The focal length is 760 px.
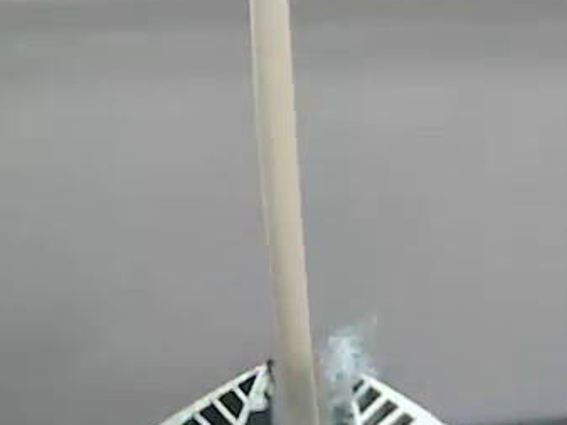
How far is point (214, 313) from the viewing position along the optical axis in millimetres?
369

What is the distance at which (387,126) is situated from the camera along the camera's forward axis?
1.106 feet

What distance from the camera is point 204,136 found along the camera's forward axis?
0.329m

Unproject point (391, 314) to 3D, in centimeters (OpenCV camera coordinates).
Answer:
(5.5, 5.2, 38.3)

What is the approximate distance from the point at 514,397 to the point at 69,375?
0.241m

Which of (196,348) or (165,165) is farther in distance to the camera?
(196,348)

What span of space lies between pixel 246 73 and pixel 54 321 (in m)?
0.150

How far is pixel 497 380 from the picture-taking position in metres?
0.412

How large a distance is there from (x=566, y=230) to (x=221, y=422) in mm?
294

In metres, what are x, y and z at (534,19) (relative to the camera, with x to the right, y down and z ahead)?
(0.105, -0.080, 0.323)

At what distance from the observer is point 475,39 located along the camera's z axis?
1.065ft

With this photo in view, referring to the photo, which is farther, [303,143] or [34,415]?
[34,415]

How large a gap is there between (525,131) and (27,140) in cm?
21.7

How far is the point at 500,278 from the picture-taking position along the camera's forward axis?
38.1 cm

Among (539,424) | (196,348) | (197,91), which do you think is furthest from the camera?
(539,424)

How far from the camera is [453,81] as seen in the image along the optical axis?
33.1 centimetres

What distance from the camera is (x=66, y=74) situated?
311mm

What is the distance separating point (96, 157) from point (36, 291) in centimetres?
7.4

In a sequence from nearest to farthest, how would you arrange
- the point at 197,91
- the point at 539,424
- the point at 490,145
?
the point at 197,91
the point at 490,145
the point at 539,424

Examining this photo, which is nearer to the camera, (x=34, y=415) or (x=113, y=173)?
(x=113, y=173)

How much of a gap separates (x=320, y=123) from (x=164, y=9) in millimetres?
80

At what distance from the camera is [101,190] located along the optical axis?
334 millimetres

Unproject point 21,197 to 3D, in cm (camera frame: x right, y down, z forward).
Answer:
(-11.3, -0.6, 33.1)
